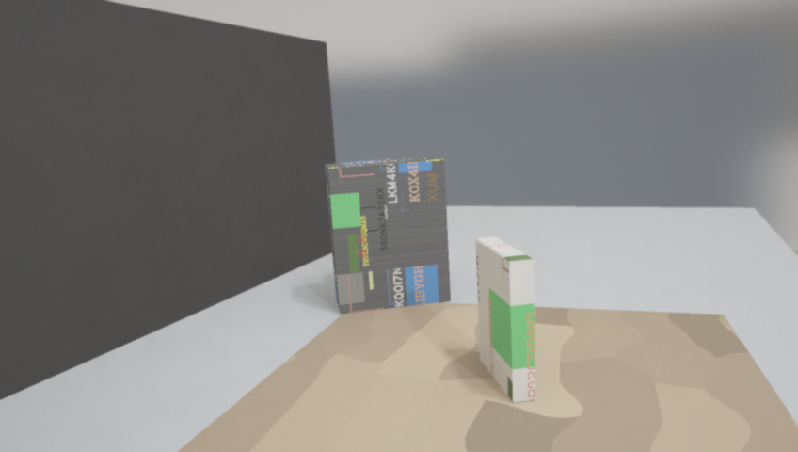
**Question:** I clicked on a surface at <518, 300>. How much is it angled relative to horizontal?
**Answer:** 90 degrees.

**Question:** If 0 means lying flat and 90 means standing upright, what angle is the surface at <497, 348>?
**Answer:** 90 degrees.

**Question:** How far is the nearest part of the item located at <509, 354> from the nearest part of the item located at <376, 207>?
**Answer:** 0.127 m.

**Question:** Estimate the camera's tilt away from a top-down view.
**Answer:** 80 degrees.

